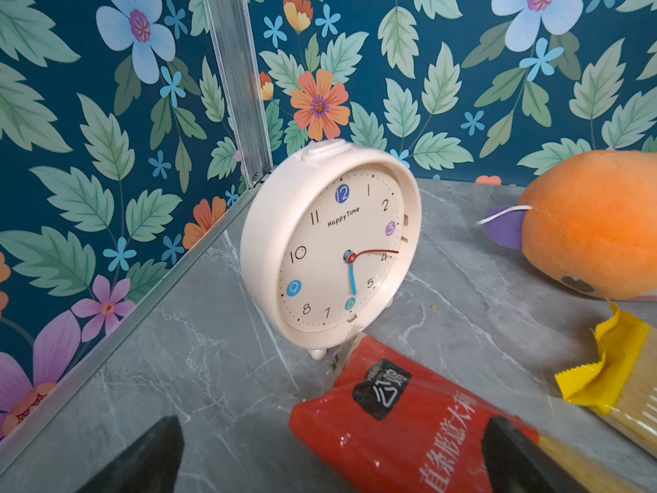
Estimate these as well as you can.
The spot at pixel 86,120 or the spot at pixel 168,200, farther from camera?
spot at pixel 168,200
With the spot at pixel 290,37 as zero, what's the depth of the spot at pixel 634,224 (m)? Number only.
-0.228
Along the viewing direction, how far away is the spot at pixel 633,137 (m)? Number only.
0.355
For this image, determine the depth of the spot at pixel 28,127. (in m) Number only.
0.242
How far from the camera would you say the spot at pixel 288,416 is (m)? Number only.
0.189
